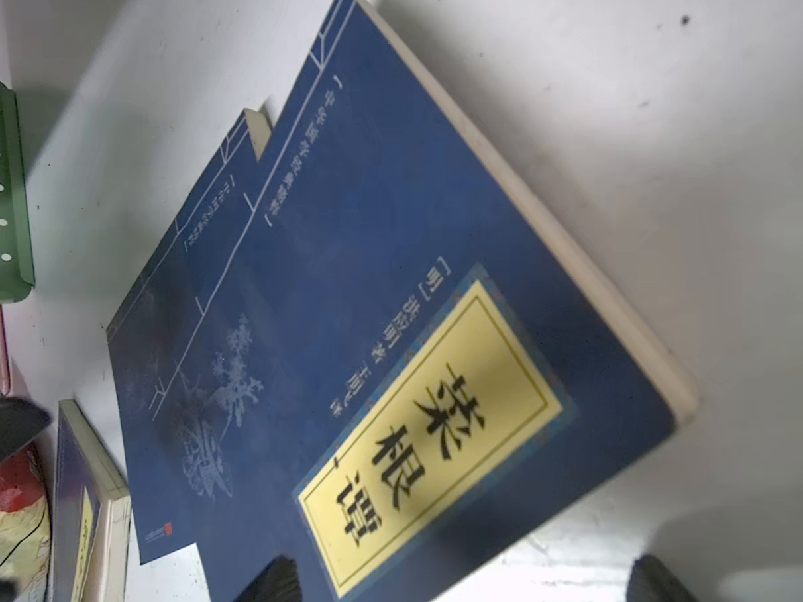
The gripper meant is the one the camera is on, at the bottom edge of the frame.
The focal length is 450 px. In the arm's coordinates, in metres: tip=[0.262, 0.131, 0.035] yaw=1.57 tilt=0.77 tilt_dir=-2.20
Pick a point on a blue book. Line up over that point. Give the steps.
Blue book: pixel (389, 372)
Where the gripper would land: (476, 571)
Error right in the picture ≈ -0.027 m
Error up in the picture ≈ 0.038 m
Picture right, in the arm's axes = (cos(yaw), sin(yaw)) = (cos(1.57), sin(1.57)) = (0.001, 1.000)
Picture up, in the arm's axes = (-sin(yaw), cos(yaw)) = (-1.000, 0.001)
Move = error right * picture right + error up * picture up = -0.027 * (0.001, 1.000) + 0.038 * (-1.000, 0.001) = (-0.038, -0.027) m
Goal = tip + move = (0.262, 0.131) + (-0.038, -0.027) = (0.224, 0.104) m
Length of the move = sqrt((-0.038)^2 + (-0.027)^2) = 0.047 m
Already lined up (within 0.02 m)? 0.047 >= 0.02, so no
